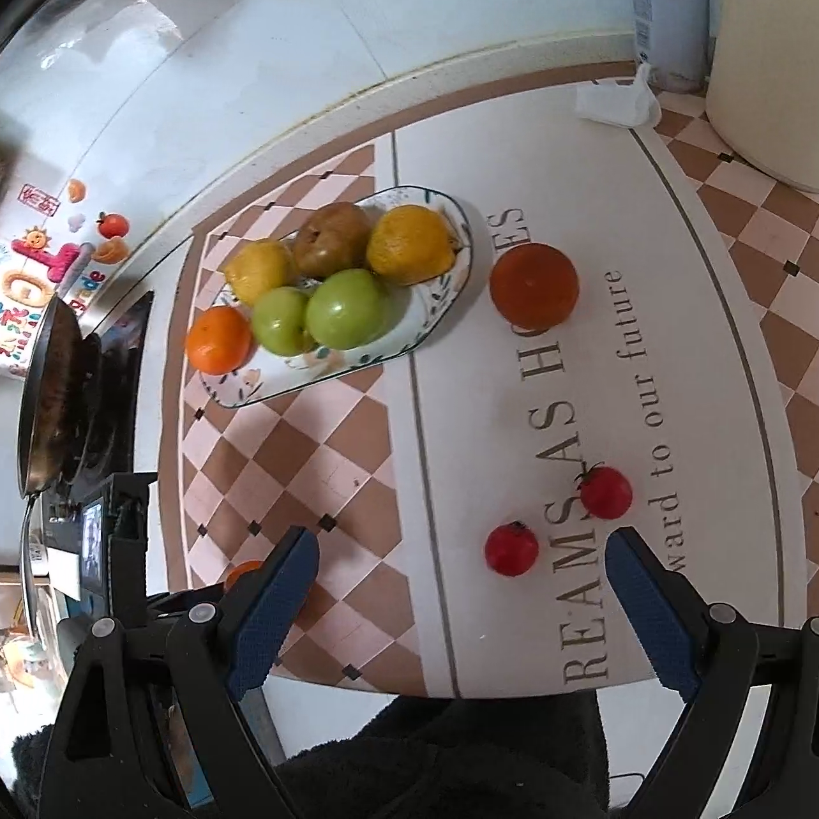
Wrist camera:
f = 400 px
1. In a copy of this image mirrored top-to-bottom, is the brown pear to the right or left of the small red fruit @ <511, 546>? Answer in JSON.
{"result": "left"}
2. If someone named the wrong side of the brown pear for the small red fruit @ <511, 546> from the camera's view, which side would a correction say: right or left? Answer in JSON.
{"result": "right"}
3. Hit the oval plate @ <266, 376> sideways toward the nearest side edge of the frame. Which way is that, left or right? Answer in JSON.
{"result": "left"}
